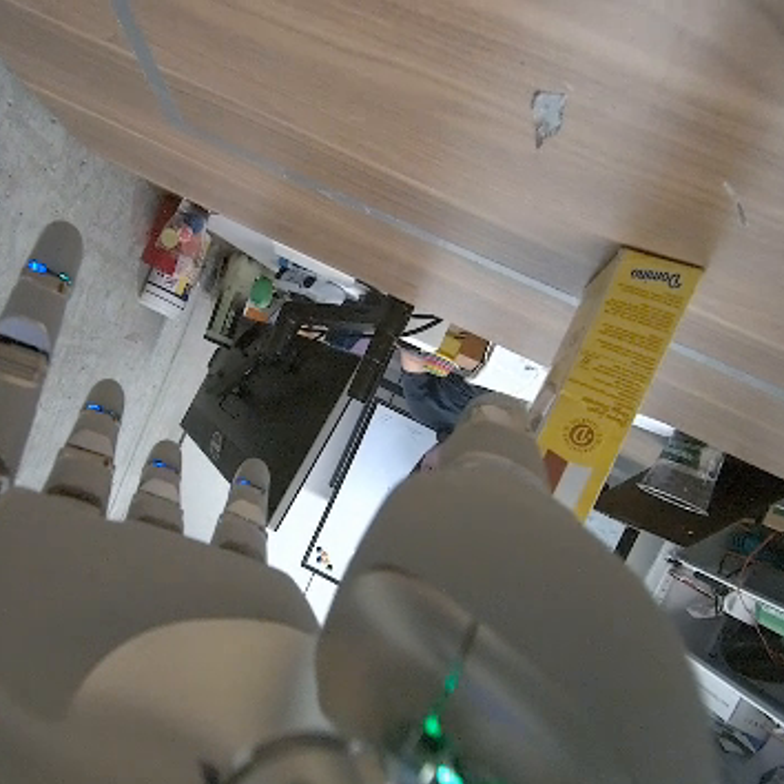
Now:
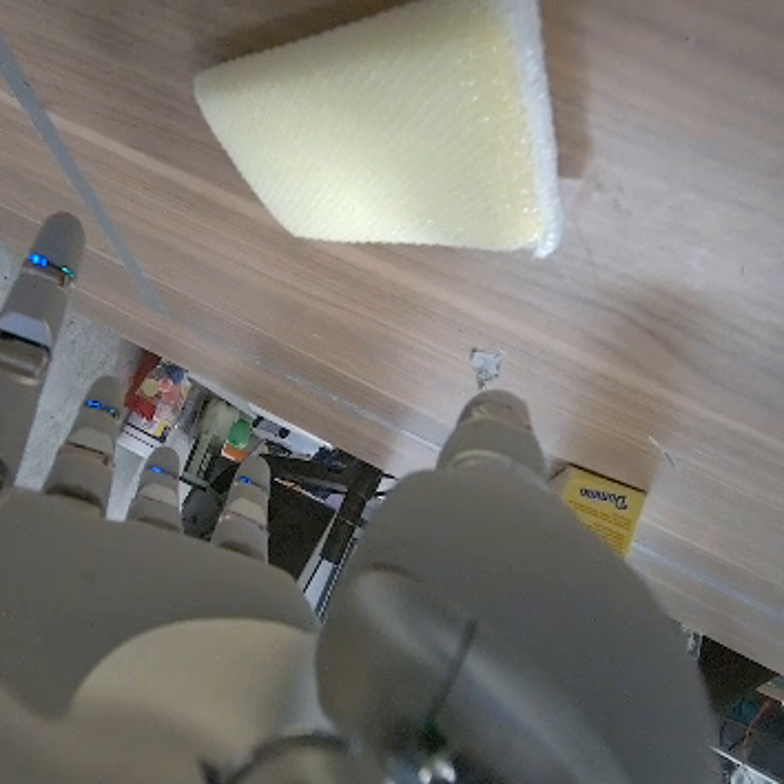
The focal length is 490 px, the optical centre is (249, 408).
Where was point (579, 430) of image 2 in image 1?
[642, 192]
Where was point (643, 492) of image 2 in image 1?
[700, 269]
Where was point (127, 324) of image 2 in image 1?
[145, 155]
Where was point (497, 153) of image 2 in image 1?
out of view
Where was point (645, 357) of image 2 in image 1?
[746, 53]
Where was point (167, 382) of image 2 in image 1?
[186, 231]
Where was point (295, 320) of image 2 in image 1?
[332, 97]
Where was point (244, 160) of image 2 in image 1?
out of view
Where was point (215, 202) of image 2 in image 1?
out of view
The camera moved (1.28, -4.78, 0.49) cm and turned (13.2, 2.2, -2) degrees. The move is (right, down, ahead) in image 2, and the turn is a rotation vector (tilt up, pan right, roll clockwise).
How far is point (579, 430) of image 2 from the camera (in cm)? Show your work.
Match in image 1: (642, 192)
Lens distortion: small, but non-square pixels can throw off triangulation
Estimated depth ≈ 28.3 cm
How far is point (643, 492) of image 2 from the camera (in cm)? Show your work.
Match in image 1: (700, 269)
Lens distortion: small, but non-square pixels can throw off triangulation
Estimated depth ≈ 31.5 cm
